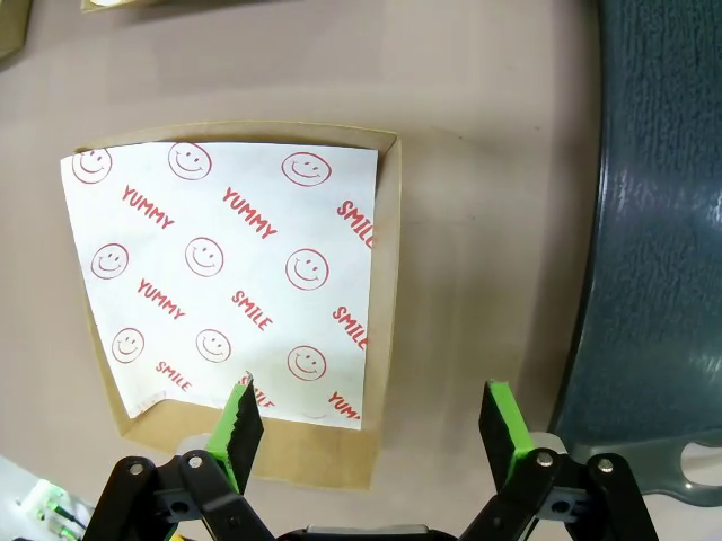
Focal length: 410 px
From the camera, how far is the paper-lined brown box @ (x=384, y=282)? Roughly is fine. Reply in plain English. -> From the viewpoint of this photo, the paper-lined brown box @ (x=384, y=282) is 16 cm away.
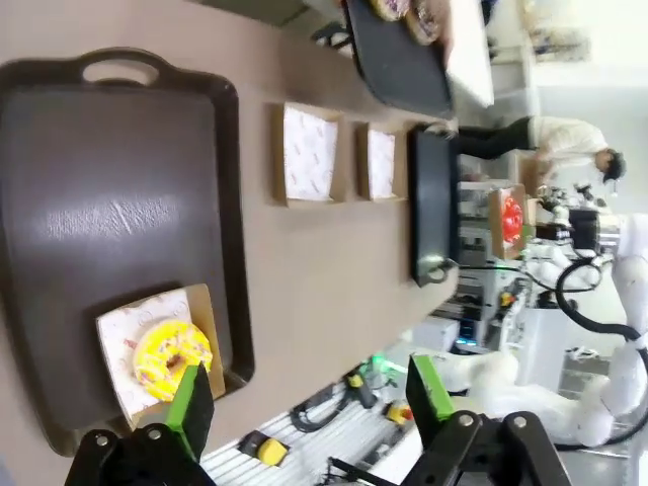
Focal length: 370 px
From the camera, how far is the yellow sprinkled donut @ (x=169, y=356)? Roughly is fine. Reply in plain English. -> From the viewpoint of this photo, the yellow sprinkled donut @ (x=169, y=356) is 36 cm away.
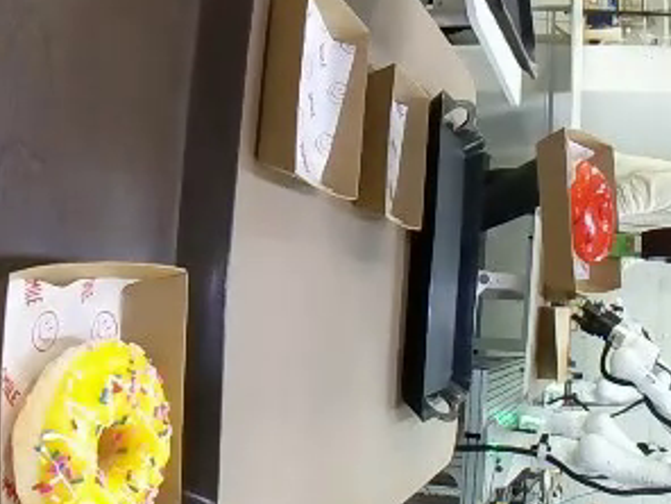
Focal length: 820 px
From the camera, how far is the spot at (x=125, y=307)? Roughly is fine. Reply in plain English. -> From the viewpoint of this photo, the spot at (x=125, y=307) is 40 cm away.
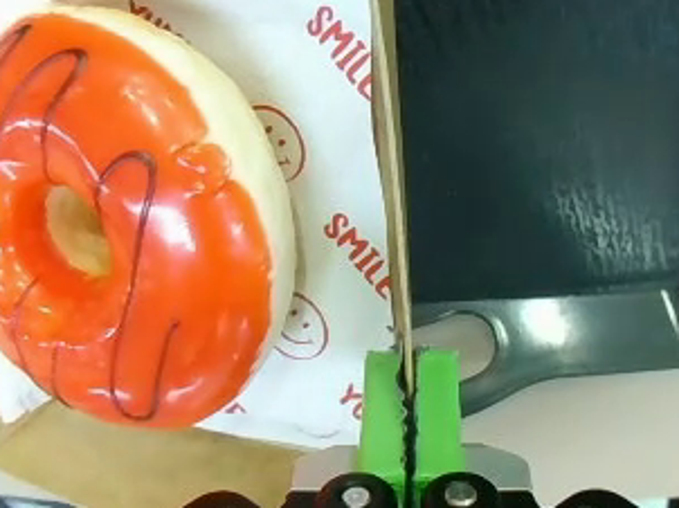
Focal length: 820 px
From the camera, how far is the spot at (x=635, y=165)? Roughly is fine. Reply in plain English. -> From the viewpoint of this photo, the spot at (x=635, y=165) is 26 cm away.
